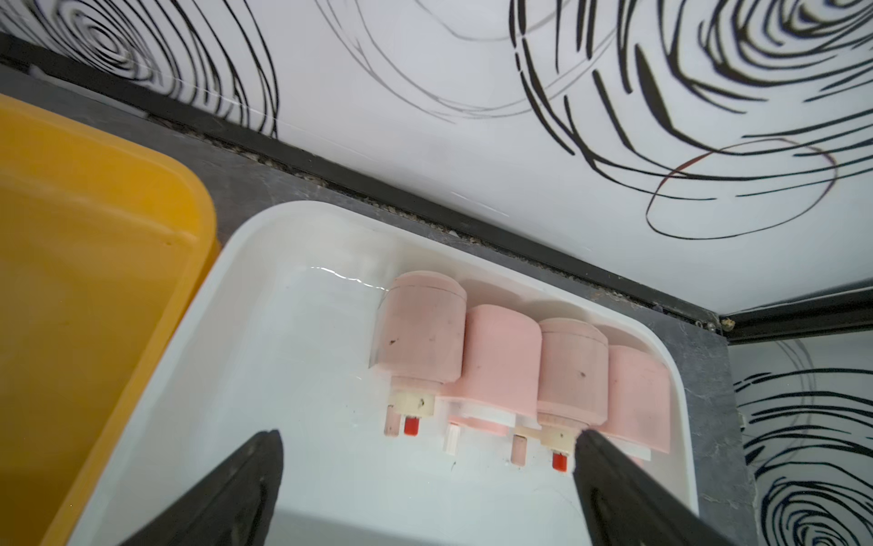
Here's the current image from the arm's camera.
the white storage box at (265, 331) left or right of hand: left
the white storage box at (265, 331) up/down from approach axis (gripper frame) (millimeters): down: 51
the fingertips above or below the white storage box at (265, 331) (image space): below
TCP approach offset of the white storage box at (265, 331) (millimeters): 121
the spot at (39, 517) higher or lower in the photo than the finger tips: lower
